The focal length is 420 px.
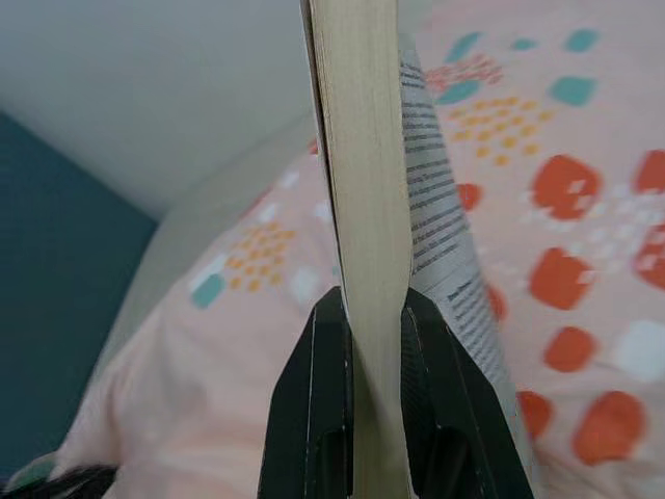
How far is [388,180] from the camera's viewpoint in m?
0.085

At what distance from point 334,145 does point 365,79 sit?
14 mm

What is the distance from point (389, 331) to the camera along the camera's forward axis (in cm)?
8.7

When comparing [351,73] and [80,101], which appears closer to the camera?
[351,73]

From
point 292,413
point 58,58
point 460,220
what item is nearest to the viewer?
point 292,413

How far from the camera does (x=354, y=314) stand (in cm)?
8.5

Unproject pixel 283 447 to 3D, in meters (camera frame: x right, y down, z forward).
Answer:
(-0.008, 0.031, 0.064)

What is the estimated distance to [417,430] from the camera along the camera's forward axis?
0.247 ft

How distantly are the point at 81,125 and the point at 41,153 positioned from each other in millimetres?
103

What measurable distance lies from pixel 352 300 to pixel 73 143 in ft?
3.512

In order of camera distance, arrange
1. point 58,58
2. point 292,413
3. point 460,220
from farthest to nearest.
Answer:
point 58,58, point 460,220, point 292,413

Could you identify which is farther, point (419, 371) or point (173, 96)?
point (173, 96)

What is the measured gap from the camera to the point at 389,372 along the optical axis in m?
0.087

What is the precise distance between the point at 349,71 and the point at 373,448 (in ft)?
0.254

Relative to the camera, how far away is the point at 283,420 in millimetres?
68

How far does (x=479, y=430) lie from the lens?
0.066 meters

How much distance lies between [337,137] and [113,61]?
940mm

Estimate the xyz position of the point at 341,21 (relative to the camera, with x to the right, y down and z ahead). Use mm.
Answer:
(2, -43, 80)

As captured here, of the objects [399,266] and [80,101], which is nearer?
[399,266]

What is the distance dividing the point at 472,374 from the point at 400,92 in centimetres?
5.5

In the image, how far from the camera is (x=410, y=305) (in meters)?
0.087

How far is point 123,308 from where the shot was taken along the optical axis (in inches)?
35.46

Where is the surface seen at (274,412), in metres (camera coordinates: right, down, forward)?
(-0.010, 0.028, 0.069)
